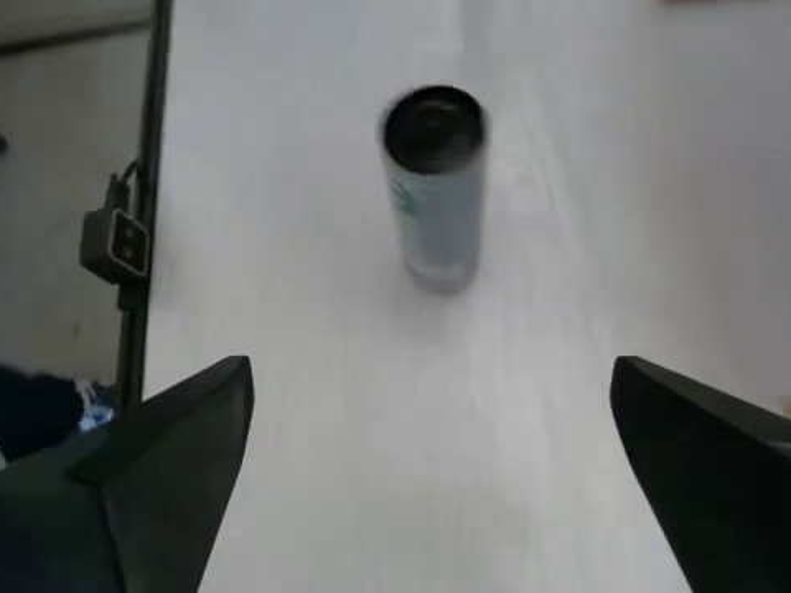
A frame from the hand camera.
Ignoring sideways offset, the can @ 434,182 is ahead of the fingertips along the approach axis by eighteen centimetres.
